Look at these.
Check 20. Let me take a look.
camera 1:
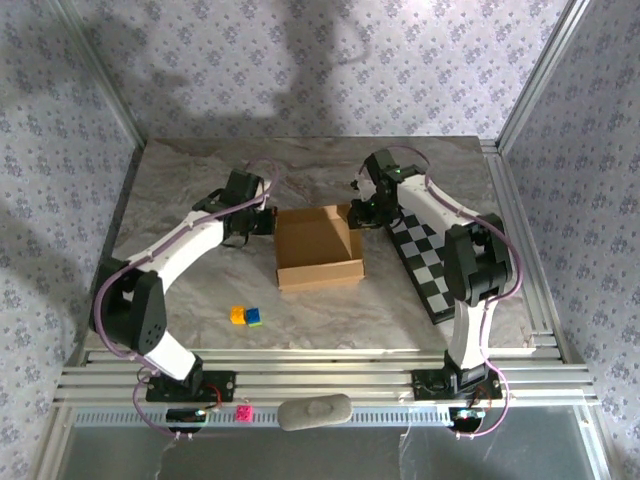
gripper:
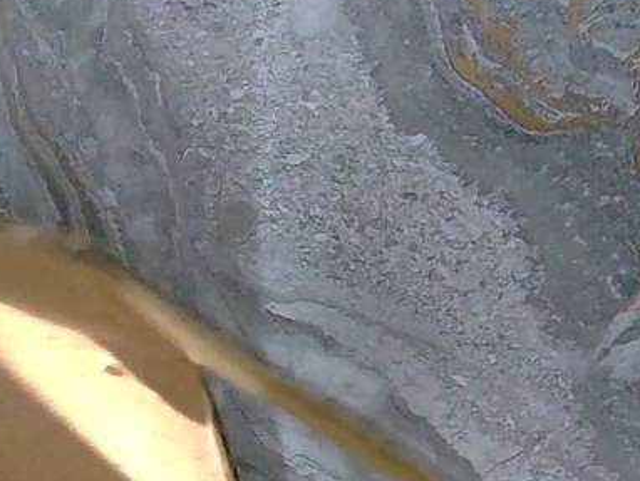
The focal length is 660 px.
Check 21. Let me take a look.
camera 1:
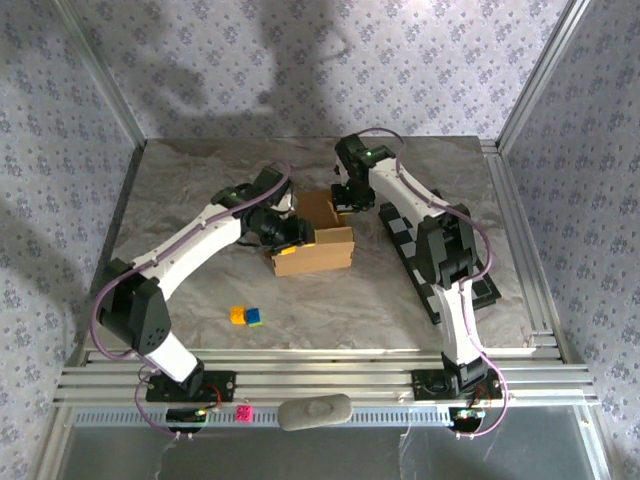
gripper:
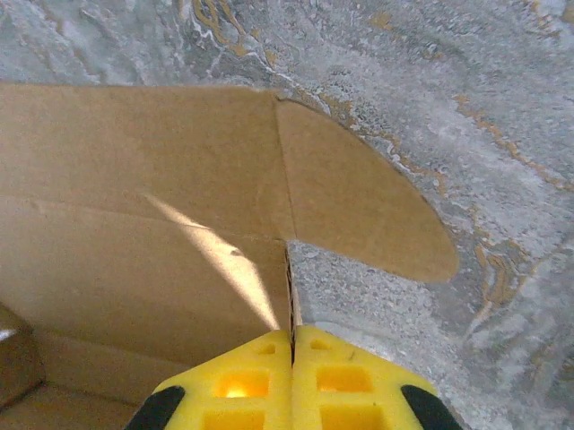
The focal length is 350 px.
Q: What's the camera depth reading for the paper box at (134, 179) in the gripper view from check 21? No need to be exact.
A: Around 0.18 metres
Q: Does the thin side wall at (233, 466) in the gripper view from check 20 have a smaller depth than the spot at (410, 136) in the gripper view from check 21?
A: No
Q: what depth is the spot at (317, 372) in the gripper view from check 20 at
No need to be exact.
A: Around 0.17 metres
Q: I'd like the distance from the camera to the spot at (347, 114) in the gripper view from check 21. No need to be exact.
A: Around 0.15 metres
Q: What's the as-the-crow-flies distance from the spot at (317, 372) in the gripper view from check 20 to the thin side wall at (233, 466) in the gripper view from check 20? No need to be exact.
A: Around 0.04 metres
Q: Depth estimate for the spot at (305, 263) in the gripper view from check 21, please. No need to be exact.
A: Around 0.18 metres
